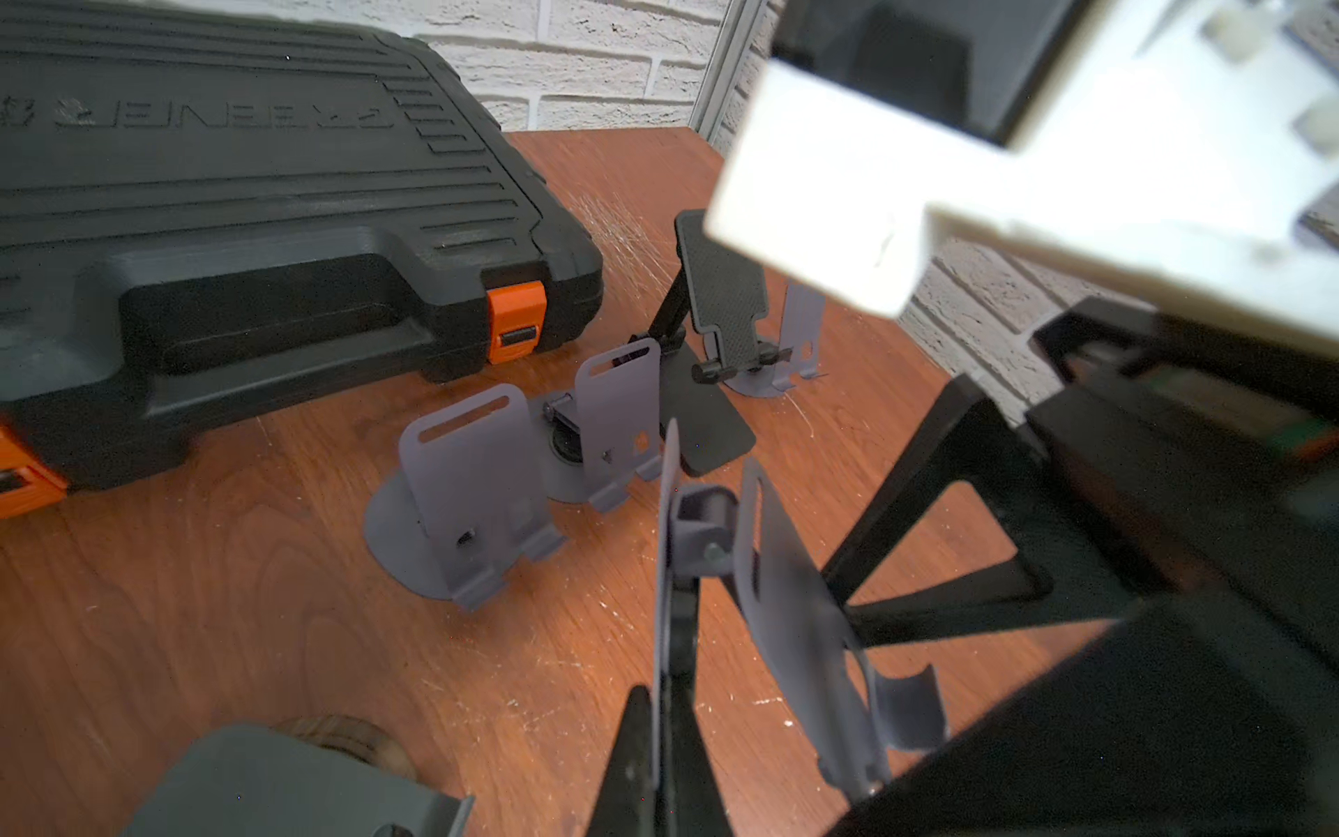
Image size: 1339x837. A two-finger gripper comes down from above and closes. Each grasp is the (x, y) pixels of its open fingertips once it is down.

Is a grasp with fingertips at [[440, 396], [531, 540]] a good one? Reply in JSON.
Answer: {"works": true}

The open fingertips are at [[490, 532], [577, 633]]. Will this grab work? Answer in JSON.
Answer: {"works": false, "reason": "finger_hits_object"}

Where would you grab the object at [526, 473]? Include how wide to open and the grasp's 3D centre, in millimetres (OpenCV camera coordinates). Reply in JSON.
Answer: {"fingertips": [[371, 502], [545, 419]], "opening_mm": 82, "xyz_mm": [-86, 10, 213]}

